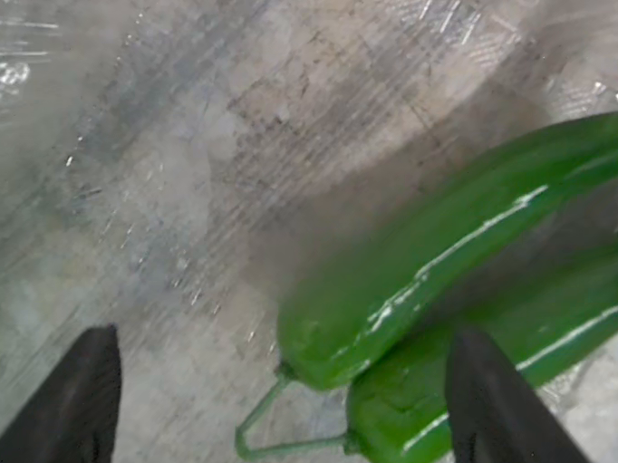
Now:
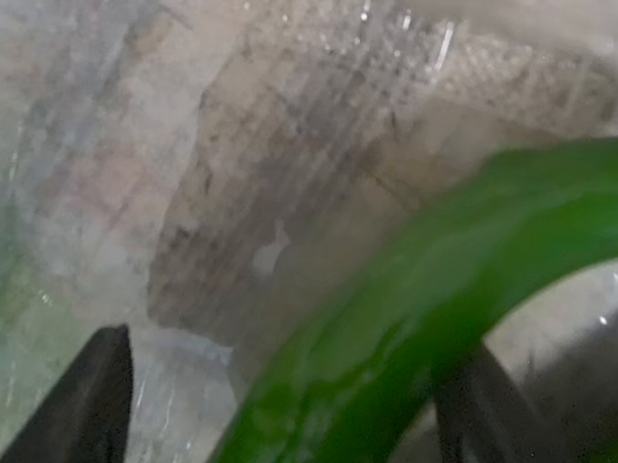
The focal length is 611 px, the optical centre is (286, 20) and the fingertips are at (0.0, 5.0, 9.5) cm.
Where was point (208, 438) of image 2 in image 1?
[263, 272]
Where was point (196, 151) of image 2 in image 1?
[302, 68]
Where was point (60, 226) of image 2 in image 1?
[192, 100]
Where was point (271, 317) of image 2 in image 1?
[321, 189]
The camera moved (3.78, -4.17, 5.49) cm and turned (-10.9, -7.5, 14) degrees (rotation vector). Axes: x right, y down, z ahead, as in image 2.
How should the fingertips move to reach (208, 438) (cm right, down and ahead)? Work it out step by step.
Match in image 1: (263, 272)
Lens distortion: small
Without the rotation = (263, 272) rotated by (10.9, 7.5, -14) degrees = (387, 136)
Shift in y = 136 - 438 = -302 px
Pixels from centre = 136 - 20 = 116 px
Depth = (focal length × move down - pixels from centre × move ahead) / shift = (611 × (-4.17) - 116 × 5.49) / (-302) = (-2547.87 - 636.84) / (-302) = -3184.71 / (-302) = 10.5 cm
Right of the camera ≈ -1.3 cm
Down from the camera ≈ 6.7 cm
Offset = (right, down, depth) - fingertips = (-1.3, 6.7, 10.5) - (0.0, 5.0, 9.5) = (-1.3, 1.7, 1.0) cm
Between the fingers? no
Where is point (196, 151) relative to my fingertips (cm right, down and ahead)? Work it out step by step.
Match in image 1: (302, 68)
Lens distortion: small
Without the rotation = (302, 68) rotated by (10.9, 7.5, -14) degrees = (379, -63)
Shift in y = -63 - 151 = -214 px
Pixels from centre = -63 - 20 = -83 px
Depth = (focal length × move down - pixels from centre × move ahead) / shift = (611 × (-4.17) - (-83) × 5.49) / (-214) = (-2547.87 - (-455.67)) / (-214) = -2092.2 / (-214) = 9.8 cm
Right of the camera = (x - centre x) × depth / focal length = (196 - 286) × 9.8 / 611 = -1.4 cm
Down from the camera = (y - centre y) × depth / focal length = (151 - 20) × 9.8 / 611 = 2.1 cm
Offset = (right, down, depth) - fingertips = (-1.4, 2.1, 9.8) - (0.0, 5.0, 9.5) = (-1.4, -2.9, 0.3) cm
Between the fingers? no
